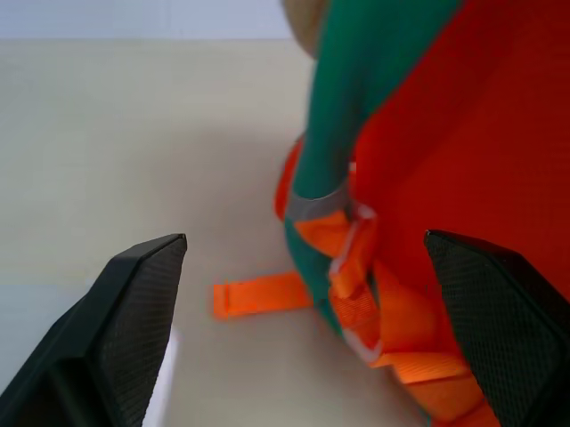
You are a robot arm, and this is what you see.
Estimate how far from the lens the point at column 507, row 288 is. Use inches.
2.7 in
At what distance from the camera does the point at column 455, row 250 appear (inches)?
3.5 in
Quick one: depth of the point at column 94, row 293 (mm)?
65 mm
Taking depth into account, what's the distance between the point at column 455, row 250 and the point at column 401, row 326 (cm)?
6.2 cm
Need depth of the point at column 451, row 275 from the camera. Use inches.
3.5 in
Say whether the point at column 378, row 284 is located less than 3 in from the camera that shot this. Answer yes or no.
No
